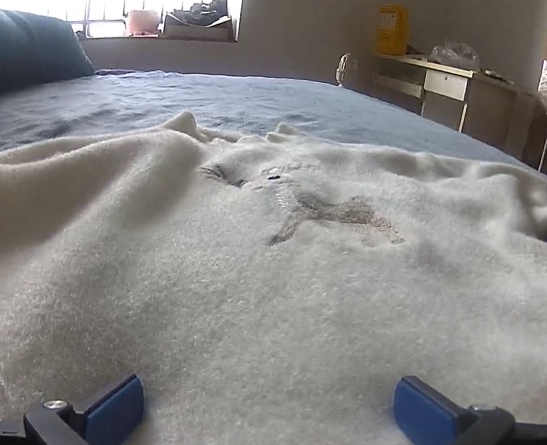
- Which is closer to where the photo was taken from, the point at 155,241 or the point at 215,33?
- the point at 155,241
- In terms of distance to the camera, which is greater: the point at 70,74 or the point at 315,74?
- the point at 315,74
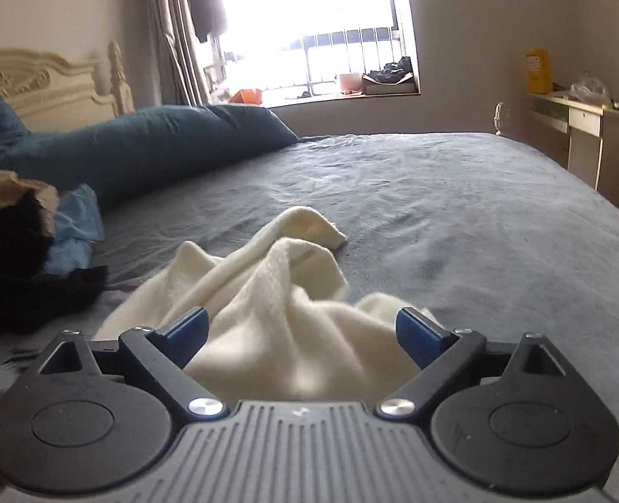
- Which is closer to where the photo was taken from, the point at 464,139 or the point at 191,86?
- the point at 464,139
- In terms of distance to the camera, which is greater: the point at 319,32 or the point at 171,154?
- the point at 319,32
